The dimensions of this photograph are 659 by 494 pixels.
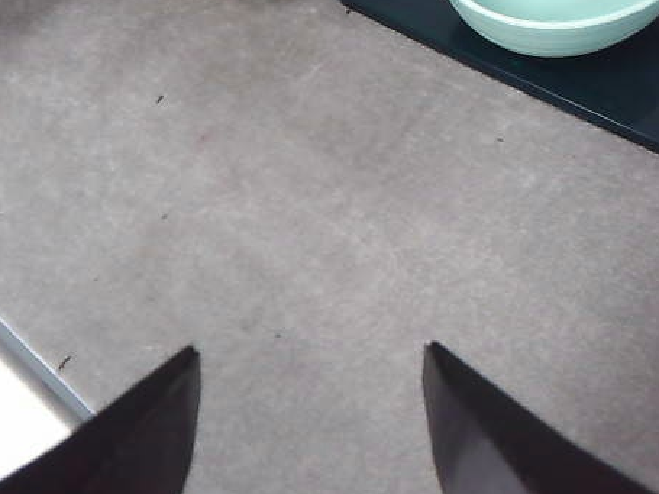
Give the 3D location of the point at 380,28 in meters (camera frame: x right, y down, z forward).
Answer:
(0.028, -0.122, 0.360)

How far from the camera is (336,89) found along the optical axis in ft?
1.159

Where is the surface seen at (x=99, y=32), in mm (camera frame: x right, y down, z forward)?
(-150, -140, 415)

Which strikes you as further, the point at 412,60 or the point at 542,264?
the point at 412,60

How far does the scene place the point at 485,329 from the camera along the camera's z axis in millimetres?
293

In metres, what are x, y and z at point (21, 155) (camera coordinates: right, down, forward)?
(-0.191, -0.057, 0.398)

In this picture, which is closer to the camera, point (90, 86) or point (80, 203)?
point (80, 203)

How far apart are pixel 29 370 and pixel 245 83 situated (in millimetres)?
196

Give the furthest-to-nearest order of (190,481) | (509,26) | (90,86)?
(90,86), (190,481), (509,26)

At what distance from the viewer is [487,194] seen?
312mm

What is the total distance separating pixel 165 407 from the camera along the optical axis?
100 mm

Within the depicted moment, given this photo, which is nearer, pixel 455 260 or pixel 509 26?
pixel 509 26

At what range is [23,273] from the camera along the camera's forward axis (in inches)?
14.48

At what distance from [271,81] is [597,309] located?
0.206 meters

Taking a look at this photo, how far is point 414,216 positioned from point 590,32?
0.361 ft

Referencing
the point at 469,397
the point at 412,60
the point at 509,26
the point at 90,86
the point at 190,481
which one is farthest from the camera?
the point at 90,86

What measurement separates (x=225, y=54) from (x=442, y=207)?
0.165m

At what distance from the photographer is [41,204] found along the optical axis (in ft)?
1.249

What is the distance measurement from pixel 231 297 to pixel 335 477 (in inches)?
3.88

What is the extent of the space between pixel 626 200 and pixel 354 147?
0.428 feet

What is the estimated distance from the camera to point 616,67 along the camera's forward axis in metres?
0.314

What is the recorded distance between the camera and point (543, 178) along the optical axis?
308mm

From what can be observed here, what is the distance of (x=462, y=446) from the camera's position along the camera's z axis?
10.0 centimetres
